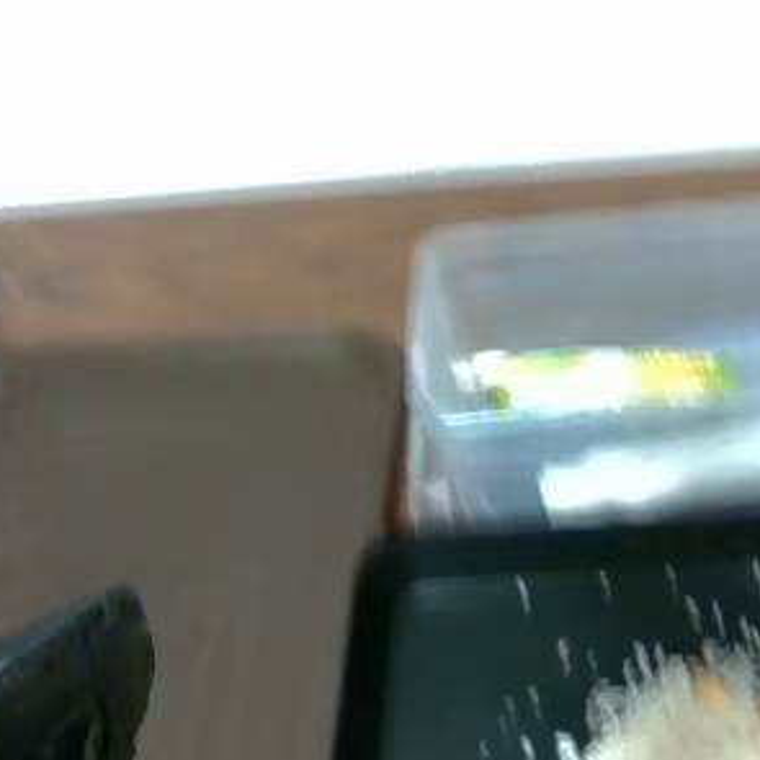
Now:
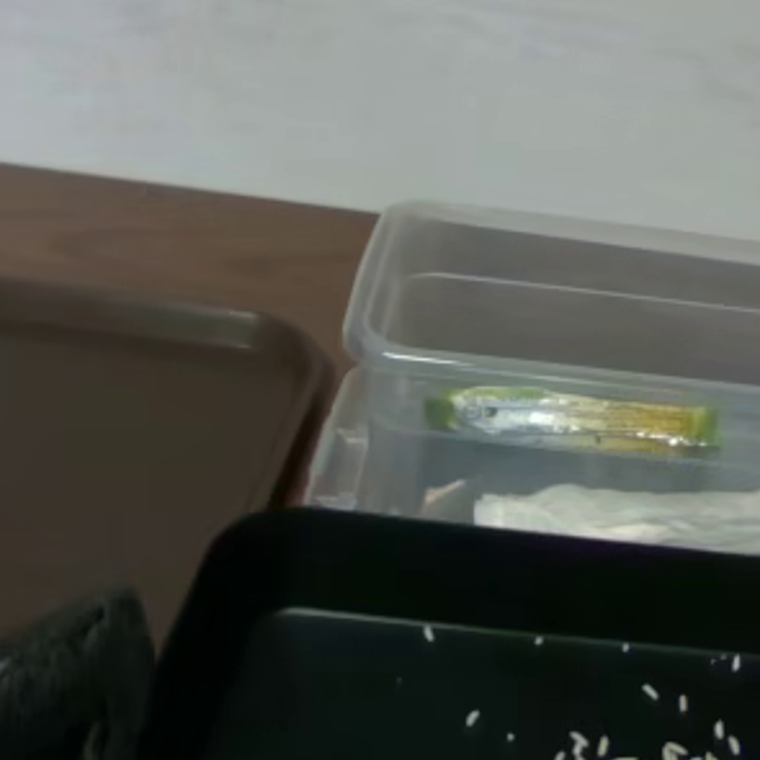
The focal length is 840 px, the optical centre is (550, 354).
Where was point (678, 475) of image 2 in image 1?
[699, 421]
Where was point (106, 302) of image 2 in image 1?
[215, 338]
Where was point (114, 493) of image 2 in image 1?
[270, 509]
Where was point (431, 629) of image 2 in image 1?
[521, 578]
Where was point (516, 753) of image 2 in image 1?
[596, 666]
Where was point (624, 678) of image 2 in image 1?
[670, 594]
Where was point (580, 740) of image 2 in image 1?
[640, 646]
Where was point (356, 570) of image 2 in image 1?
[459, 551]
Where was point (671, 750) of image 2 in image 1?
[707, 644]
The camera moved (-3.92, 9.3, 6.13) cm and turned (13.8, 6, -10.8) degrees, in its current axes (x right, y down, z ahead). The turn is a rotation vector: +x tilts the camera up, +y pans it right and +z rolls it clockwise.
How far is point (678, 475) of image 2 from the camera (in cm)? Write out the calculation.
Same point in image 1: (699, 421)
Lens distortion: small
Without the rotation = (699, 421) rotated by (-13.8, -6, 10.8) degrees = (580, 650)
Shift in y = 650 - 475 = 175 px
Pixels from centre = 650 - 354 = 296 px
Depth = (focal length * move down - pixels from centre * move ahead) / shift = (840 * 9.3 - 296 * 6.13) / 175 = (7812 - 1814.48) / 175 = 5997.52 / 175 = 34.3 cm
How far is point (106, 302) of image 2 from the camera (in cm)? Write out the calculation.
Same point in image 1: (215, 338)
Lens distortion: small
Without the rotation = (215, 338) rotated by (-13.8, -6, 10.8) degrees = (92, 470)
Shift in y = 470 - 302 = 168 px
Pixels from centre = 470 - 354 = 116 px
Depth = (focal length * move down - pixels from centre * move ahead) / shift = (840 * 9.3 - 116 * 6.13) / 168 = (7812 - 711.08) / 168 = 7100.92 / 168 = 42.3 cm
